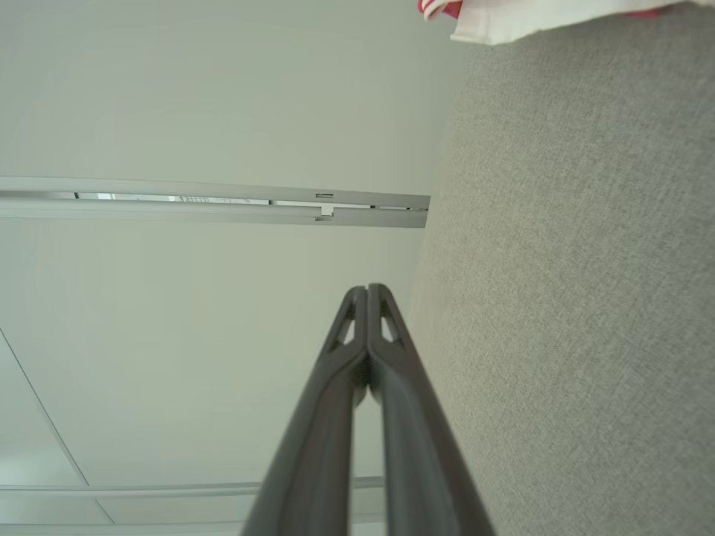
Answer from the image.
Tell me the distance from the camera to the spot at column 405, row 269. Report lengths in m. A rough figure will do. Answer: 0.82 meters
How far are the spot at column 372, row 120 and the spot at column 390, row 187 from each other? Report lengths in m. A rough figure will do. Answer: 0.13 meters
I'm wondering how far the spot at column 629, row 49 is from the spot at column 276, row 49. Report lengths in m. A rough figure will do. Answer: 0.56 meters
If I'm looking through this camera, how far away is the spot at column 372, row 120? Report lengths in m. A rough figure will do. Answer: 0.67 meters
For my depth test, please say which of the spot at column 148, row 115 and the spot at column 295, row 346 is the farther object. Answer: The spot at column 295, row 346
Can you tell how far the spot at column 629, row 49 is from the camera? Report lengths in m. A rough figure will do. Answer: 0.15 meters
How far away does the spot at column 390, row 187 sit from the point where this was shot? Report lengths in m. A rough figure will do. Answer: 0.73 meters
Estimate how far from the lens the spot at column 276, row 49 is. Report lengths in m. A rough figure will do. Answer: 0.59 meters
